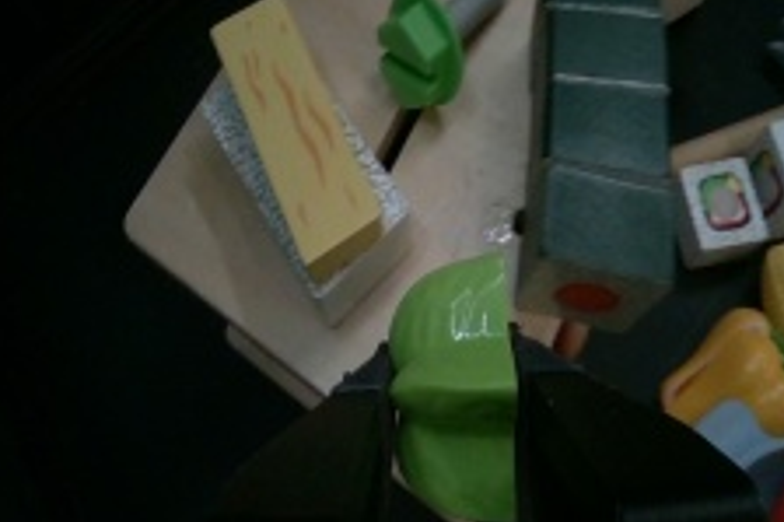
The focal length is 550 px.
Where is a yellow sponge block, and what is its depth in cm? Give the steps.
Location: (330, 211)
Endpoints: (260, 154), (337, 119)
Span in the image = sqrt((337 - 260)**2 + (154 - 119)**2) = 85 px
Physical span ~ 2.5 cm
Distance = focal length * physical span / span in the image = 550 * 2.5 / 85 = 16.2 cm
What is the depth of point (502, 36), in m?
0.220
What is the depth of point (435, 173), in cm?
20.3
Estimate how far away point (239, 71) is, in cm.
18.3
